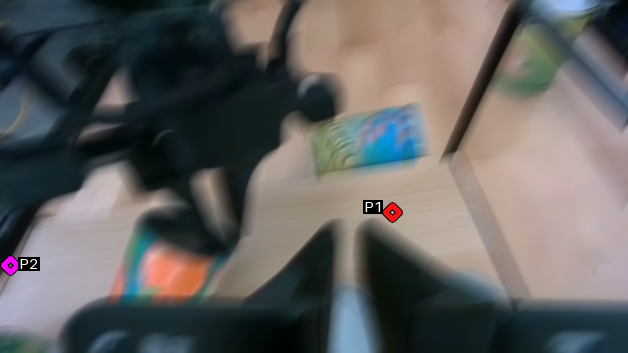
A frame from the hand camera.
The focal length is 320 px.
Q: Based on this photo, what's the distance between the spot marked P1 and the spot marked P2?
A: A string stretched from the spot marked P1 to the spot marked P2 would measure 401 millimetres.
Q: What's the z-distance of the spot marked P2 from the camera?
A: The spot marked P2 lies at roughly 335 millimetres from the camera.
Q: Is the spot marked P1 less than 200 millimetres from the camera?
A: No.
